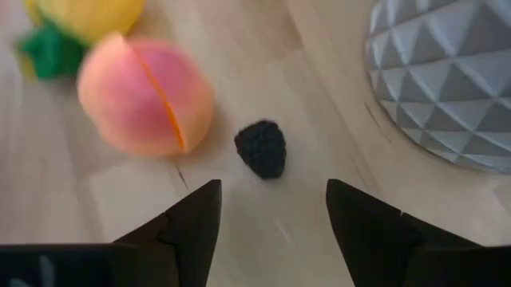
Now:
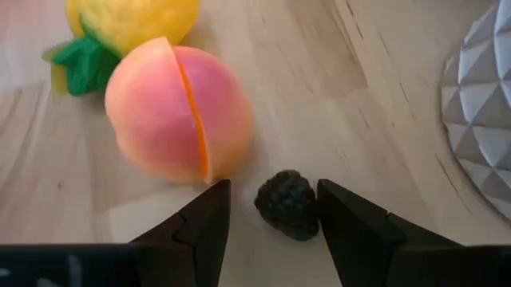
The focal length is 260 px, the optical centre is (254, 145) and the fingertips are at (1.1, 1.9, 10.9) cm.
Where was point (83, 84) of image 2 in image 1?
[50, 69]
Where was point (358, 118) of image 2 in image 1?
[297, 75]
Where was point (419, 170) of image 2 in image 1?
[350, 113]
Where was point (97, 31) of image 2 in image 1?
[55, 23]
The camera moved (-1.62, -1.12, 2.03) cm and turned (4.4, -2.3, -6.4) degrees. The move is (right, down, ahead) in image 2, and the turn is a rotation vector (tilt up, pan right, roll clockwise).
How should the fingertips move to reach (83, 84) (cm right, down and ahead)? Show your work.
Same point in image 1: (50, 69)
Lens distortion: small
Corrected for the turn = (50, 69) rotated by (-4.4, 2.3, 6.4) degrees = (79, 72)
Parallax in y = 72 - 84 = -12 px
Pixels from centre = 72 - 145 = -73 px
Depth = (focal length * move down - pixels from centre * move ahead) / parallax = (260 * (-1.12) - (-73) * 2.03) / (-12) = (-291.2 - (-148.19)) / (-12) = -143.01 / (-12) = 11.9 cm
Right of the camera = (x - centre x) * depth / focal length = (83 - 254) * 11.9 / 260 = -7.8 cm
Down from the camera = (y - centre y) * depth / focal length = (84 - 145) * 11.9 / 260 = -2.8 cm
Offset = (right, down, depth) - fingertips = (-7.8, -2.8, 11.9) - (1.1, 1.9, 10.9) = (-8.9, -4.7, 1.0) cm
Would the fingertips close on that exact spot? no
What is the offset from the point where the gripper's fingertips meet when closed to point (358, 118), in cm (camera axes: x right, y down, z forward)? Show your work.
Same point in image 1: (297, 75)
Lens distortion: small
Corrected for the turn = (297, 75) rotated by (-4.4, 2.3, 6.4) degrees = (313, 101)
Parallax in x = 313 - 358 = -45 px
Pixels from centre = 313 - 254 = 59 px
Depth = (focal length * move right - pixels from centre * move ahead) / parallax = (260 * (-1.62) - 59 * 2.03) / (-45) = (-421.2 - 119.77) / (-45) = -540.97 / (-45) = 12.0 cm
Right of the camera = (x - centre x) * depth / focal length = (358 - 254) * 12.0 / 260 = 4.8 cm
Down from the camera = (y - centre y) * depth / focal length = (118 - 145) * 12.0 / 260 = -1.2 cm
Offset = (right, down, depth) - fingertips = (4.8, -1.2, 12.0) - (1.1, 1.9, 10.9) = (3.7, -3.1, 1.1) cm
Would the fingertips close on that exact spot? no
